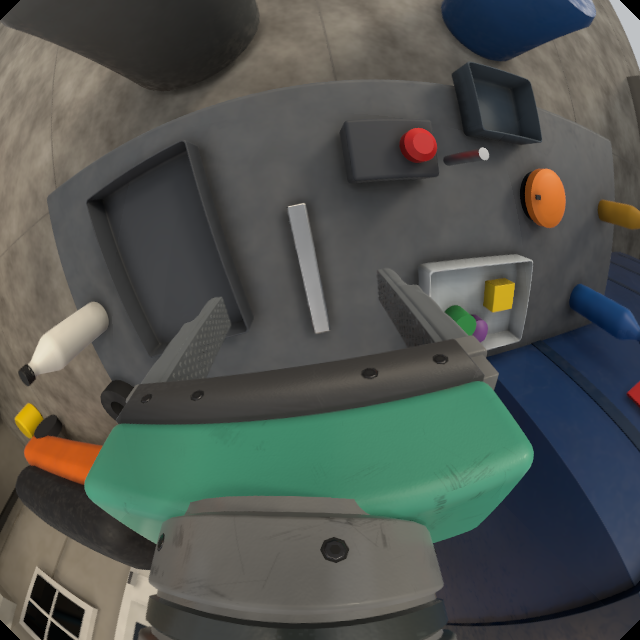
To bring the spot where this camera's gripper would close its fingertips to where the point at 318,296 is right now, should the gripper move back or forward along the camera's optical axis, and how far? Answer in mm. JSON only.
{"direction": "forward", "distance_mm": 244}

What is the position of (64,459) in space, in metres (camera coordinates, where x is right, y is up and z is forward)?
(-1.933, -1.055, 1.116)

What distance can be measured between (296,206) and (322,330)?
0.210 metres

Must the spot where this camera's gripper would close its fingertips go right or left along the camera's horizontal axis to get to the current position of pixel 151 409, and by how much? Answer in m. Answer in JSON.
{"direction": "left", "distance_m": 0.038}

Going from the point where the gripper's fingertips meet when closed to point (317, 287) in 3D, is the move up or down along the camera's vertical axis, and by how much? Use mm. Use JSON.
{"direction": "up", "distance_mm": 37}

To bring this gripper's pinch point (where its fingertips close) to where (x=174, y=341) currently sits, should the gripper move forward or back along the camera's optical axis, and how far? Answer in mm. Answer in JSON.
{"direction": "back", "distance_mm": 57}

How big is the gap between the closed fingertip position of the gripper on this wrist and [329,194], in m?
0.263

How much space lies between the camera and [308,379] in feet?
0.233

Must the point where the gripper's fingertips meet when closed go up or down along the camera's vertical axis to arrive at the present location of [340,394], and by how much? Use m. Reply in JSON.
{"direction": "down", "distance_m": 0.034}

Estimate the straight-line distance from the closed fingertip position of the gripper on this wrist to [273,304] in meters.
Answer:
0.273

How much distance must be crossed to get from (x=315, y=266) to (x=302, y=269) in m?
0.021

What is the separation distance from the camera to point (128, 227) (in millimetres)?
366

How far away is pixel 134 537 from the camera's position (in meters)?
0.901

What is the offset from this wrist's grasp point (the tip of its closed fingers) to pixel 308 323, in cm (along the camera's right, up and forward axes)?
(-0.7, -2.2, 28.4)

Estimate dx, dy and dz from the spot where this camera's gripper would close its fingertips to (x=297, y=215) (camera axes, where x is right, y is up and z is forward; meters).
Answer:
(-0.020, 0.140, 0.187)

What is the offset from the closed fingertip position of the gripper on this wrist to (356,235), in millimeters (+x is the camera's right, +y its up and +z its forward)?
(72, 120, 221)

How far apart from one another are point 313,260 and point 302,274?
28 millimetres

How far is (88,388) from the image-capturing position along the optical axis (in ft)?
4.641

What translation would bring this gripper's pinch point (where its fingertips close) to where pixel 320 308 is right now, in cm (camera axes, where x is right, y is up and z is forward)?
(1.5, 0.4, 25.3)

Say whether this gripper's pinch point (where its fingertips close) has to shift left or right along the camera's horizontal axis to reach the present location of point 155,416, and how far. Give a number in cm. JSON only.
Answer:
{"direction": "left", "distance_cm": 3.4}
